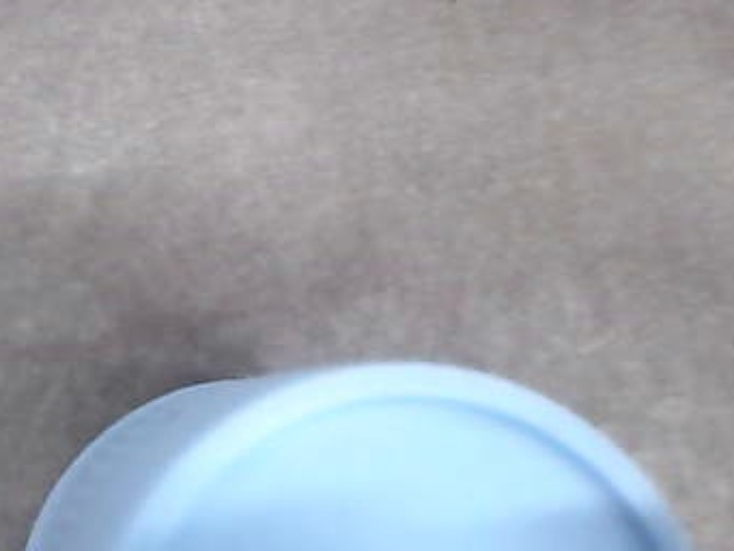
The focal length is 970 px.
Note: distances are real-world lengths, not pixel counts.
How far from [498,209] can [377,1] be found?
54mm

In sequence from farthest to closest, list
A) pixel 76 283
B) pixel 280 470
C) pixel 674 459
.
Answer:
1. pixel 674 459
2. pixel 76 283
3. pixel 280 470

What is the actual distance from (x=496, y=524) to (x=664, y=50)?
17.8cm

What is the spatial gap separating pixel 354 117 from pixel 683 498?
0.11m

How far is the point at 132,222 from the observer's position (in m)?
0.20

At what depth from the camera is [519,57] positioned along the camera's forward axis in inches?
8.92

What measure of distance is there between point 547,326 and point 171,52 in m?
0.10

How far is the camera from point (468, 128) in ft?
0.72

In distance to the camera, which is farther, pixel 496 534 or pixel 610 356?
pixel 610 356

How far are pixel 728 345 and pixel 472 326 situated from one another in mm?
58

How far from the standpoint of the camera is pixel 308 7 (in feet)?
0.71

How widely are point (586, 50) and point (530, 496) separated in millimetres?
165

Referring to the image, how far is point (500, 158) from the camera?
0.719ft

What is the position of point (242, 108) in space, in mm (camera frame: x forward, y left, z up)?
(208, 26, 35)

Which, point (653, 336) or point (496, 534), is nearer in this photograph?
point (496, 534)

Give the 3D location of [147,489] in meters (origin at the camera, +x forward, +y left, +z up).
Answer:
(0.080, 0.018, -0.018)

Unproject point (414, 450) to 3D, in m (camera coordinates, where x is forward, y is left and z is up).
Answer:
(0.084, -0.004, -0.015)

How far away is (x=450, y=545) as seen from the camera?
0.08m

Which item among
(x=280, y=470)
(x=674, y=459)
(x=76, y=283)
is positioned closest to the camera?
(x=280, y=470)

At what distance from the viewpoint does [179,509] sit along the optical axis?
78mm

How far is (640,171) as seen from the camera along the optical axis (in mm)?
227

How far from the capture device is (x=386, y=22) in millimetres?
221

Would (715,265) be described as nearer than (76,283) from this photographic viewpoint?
No
